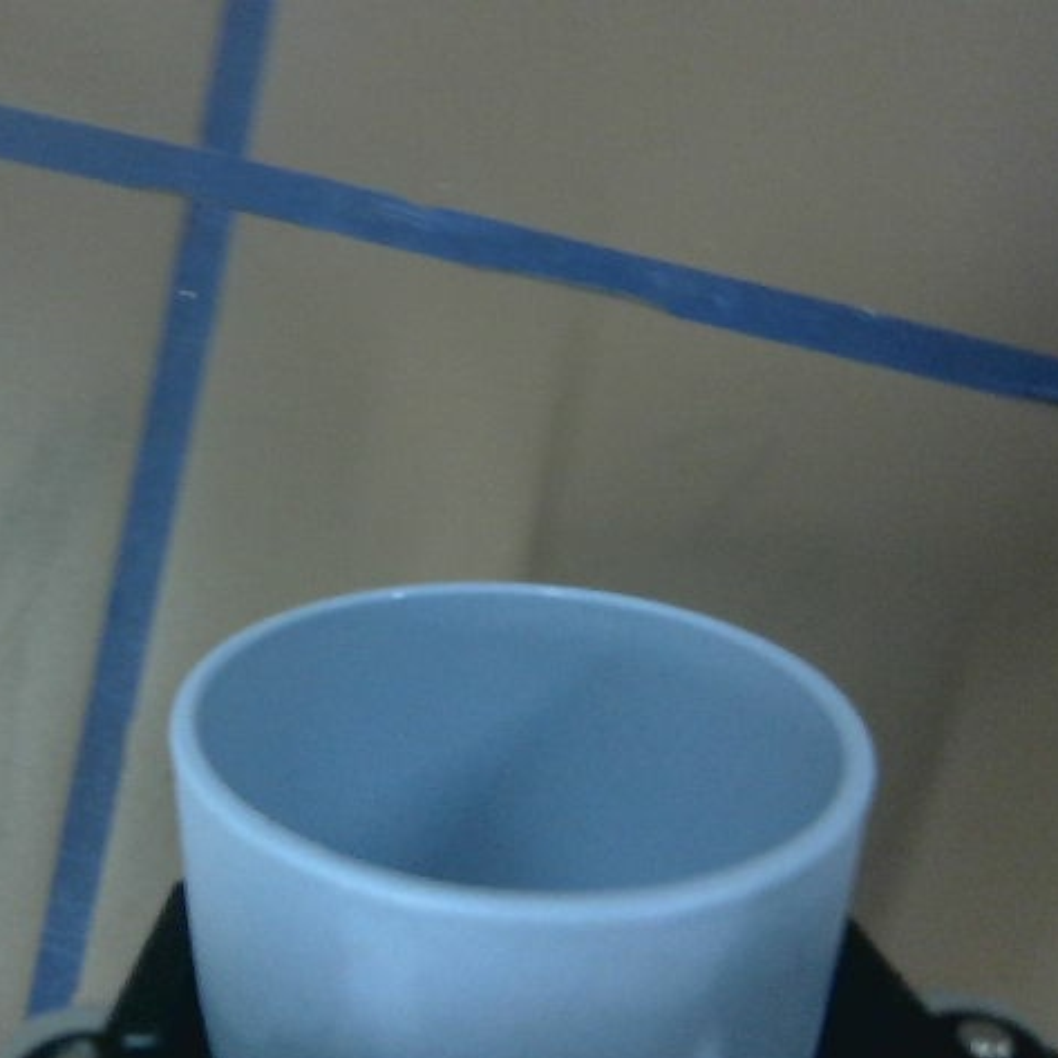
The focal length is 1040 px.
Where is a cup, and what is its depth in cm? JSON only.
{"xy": [513, 828], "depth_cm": 15.7}
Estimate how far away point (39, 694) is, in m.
0.215
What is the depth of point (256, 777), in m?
0.153
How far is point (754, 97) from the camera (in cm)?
20.4
